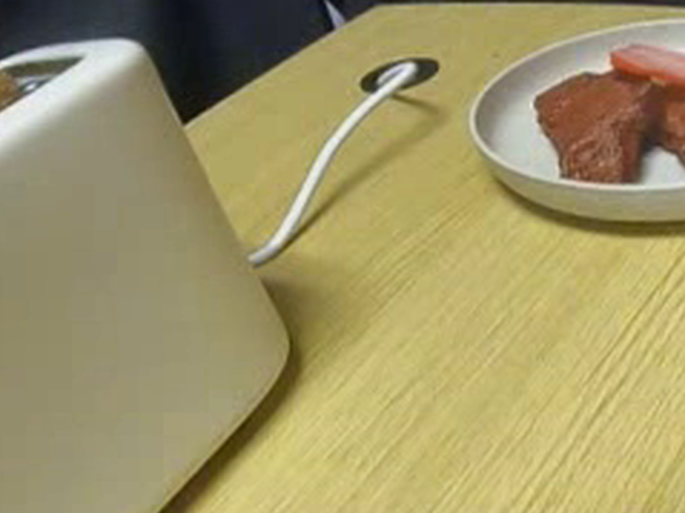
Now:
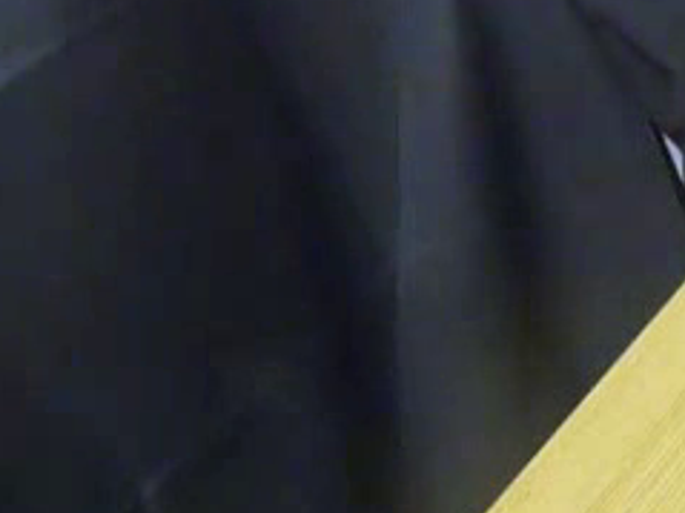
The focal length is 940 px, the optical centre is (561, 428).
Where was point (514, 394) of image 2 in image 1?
hidden
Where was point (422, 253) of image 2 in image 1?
hidden
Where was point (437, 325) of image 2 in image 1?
hidden
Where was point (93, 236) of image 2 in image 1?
out of view
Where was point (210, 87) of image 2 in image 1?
out of view
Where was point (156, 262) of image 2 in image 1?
out of view
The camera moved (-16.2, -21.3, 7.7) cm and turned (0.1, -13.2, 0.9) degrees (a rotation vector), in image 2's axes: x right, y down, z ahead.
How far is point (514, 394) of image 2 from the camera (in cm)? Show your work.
Match in image 1: hidden, so can't triangulate
Depth: about 101.8 cm
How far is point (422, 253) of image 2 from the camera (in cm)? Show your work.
Match in image 1: hidden, so can't triangulate
Depth: about 93.1 cm
